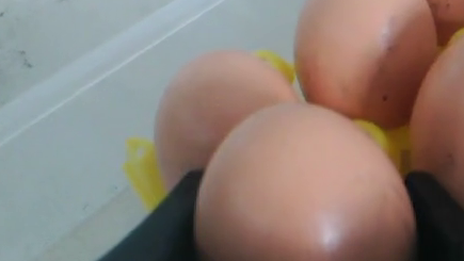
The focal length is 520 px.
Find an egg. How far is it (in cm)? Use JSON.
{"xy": [304, 230], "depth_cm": 8.6}
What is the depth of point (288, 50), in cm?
22.6
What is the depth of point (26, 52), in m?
0.263
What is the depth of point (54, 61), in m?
0.254
